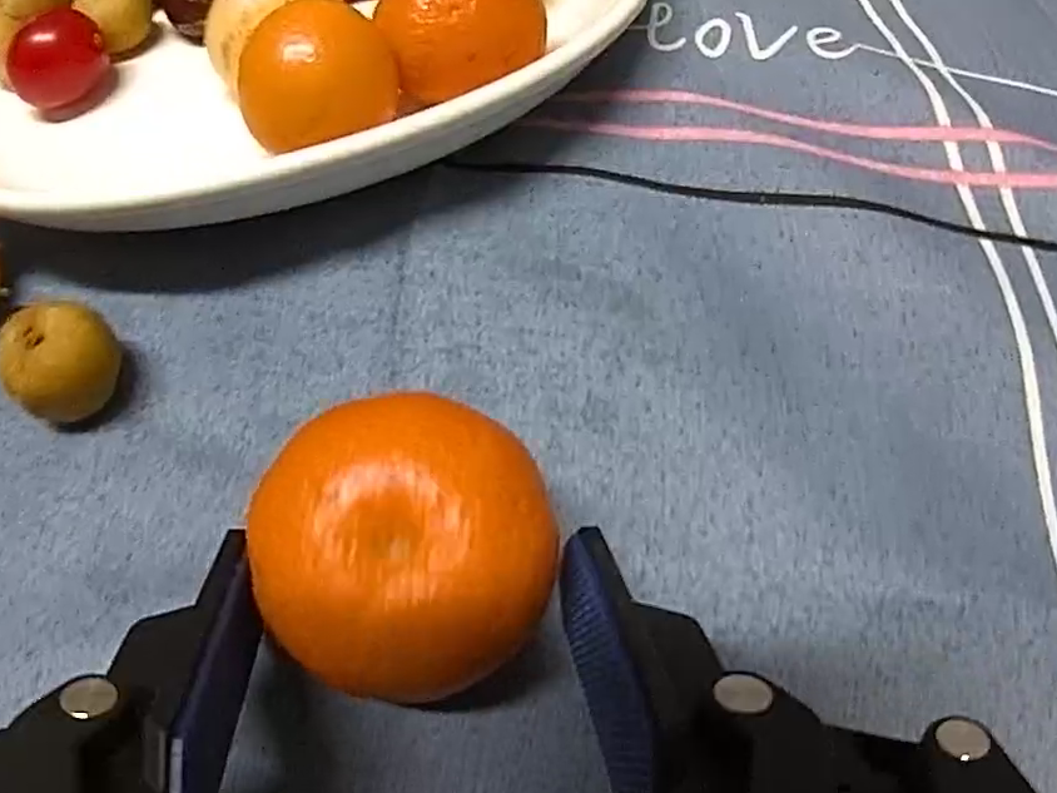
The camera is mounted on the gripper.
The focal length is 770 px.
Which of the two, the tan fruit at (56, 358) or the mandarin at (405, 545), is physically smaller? The tan fruit
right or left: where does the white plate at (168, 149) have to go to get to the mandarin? Right
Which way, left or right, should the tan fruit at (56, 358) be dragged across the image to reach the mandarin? Right
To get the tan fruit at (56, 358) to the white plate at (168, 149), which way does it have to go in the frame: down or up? Up
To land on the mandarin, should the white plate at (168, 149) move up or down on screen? Down
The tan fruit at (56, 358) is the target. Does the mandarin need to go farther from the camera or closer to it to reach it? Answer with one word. Farther
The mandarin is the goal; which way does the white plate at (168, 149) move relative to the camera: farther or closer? Closer
